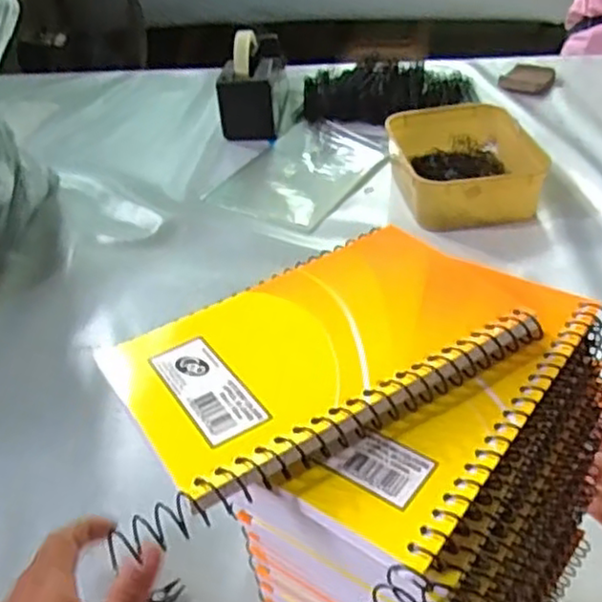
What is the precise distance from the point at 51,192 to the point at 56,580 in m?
0.64

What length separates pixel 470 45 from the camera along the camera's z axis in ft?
8.37

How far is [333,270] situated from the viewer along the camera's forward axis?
0.27 metres

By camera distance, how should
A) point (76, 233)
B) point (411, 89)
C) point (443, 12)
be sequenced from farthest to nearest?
point (443, 12) → point (411, 89) → point (76, 233)

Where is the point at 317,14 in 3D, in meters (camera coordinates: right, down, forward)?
(0.054, -0.927, 2.213)

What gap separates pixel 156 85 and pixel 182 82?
0.156 ft

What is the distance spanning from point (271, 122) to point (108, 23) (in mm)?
797

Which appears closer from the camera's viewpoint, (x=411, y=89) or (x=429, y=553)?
(x=429, y=553)

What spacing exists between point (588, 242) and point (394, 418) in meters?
0.60

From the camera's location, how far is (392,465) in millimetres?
201

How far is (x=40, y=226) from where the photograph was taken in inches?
33.64

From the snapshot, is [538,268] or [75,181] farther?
[75,181]

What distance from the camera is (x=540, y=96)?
1050mm

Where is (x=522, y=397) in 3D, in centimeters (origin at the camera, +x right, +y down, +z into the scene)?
(7.1, 3.1, 21.8)

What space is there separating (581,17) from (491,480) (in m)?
1.44

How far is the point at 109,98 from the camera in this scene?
1.21 m

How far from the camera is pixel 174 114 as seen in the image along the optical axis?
1.12 m

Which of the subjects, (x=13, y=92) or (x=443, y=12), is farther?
(x=443, y=12)

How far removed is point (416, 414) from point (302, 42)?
258.4 centimetres

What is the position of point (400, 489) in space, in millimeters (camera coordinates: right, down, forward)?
(28, 53, 194)

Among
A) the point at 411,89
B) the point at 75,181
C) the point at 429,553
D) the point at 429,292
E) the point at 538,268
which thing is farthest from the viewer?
the point at 411,89

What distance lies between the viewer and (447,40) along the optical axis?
2.56m

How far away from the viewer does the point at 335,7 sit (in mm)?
2200
